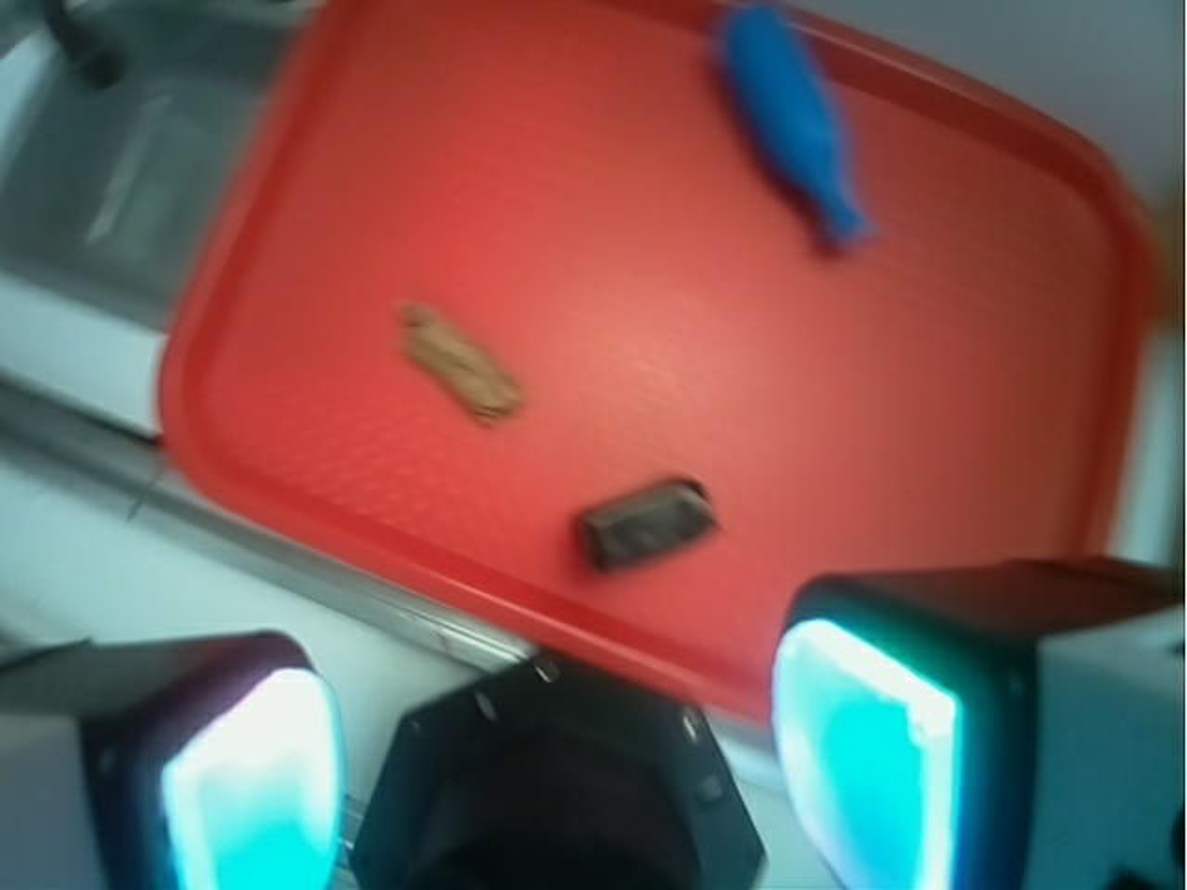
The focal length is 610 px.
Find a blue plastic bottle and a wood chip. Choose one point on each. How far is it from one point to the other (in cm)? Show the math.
Blue plastic bottle: at (789, 121), depth ≈ 25.1 cm
Wood chip: at (460, 362), depth ≈ 25.6 cm
Offset in the image plane ≈ 17.2 cm
Depth offset = 25.6 − 25.1 = 0.5 cm
Total distance = √(offset in the image plane² + depth offset²) = √(17.2² + 0.5²) = 17.2 cm
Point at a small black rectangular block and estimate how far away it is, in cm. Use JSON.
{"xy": [646, 523], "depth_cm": 22.4}
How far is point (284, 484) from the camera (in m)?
0.252
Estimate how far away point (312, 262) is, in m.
0.261
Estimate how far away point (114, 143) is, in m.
0.267
